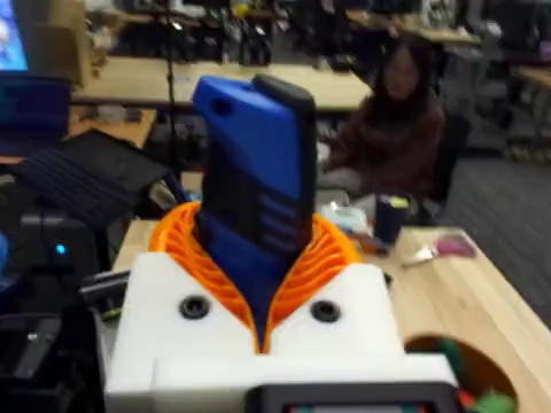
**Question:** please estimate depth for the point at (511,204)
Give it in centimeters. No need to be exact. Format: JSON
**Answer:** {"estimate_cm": 319}

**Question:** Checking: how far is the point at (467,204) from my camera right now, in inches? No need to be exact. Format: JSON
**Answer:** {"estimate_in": 123}

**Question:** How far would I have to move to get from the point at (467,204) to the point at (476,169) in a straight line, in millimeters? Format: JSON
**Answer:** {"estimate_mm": 787}

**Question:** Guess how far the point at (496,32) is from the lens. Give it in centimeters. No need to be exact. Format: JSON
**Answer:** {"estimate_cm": 446}

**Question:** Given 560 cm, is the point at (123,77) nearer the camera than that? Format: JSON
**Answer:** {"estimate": true}

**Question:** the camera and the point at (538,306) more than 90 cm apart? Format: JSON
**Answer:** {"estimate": true}

